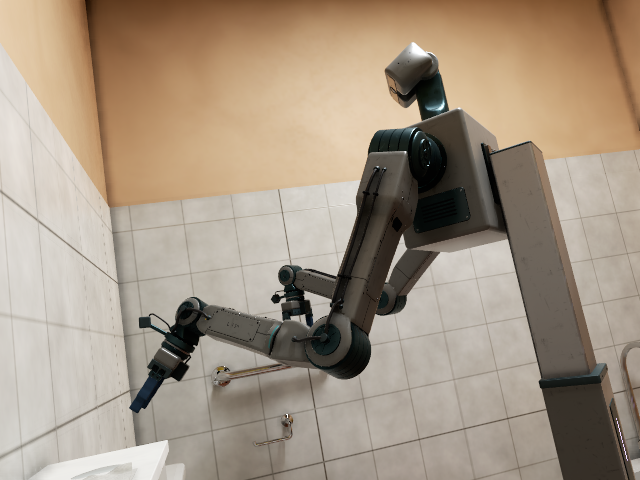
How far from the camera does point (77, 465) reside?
85.9cm

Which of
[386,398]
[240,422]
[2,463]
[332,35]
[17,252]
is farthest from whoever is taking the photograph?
[332,35]

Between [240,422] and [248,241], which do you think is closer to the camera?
[240,422]

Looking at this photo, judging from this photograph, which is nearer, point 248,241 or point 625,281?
point 248,241

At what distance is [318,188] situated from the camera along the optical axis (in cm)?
228.3

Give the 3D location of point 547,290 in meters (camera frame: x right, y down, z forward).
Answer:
(0.465, 0.103, 1.096)

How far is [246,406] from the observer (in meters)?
2.046

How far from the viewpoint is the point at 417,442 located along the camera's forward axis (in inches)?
84.78

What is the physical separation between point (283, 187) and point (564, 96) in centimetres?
150.1

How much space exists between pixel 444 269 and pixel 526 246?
47.90 inches

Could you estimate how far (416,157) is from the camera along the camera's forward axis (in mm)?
1041

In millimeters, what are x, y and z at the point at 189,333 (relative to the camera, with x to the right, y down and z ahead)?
(-277, 198, 1137)

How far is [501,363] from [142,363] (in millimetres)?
1471

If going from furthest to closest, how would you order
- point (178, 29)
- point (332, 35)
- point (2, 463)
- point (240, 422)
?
point (332, 35), point (178, 29), point (240, 422), point (2, 463)

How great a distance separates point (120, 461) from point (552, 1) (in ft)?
9.535

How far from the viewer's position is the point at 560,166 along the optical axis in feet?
8.394

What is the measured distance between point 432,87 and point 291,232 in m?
1.053

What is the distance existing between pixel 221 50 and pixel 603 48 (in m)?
1.946

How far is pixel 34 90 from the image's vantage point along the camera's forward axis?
119.9 centimetres

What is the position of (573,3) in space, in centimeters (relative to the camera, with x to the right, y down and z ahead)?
(131.6, -122.8, 278.4)

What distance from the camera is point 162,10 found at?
7.562 feet

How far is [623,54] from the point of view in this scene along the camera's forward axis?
274.0 centimetres

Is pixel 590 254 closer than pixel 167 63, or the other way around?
pixel 167 63
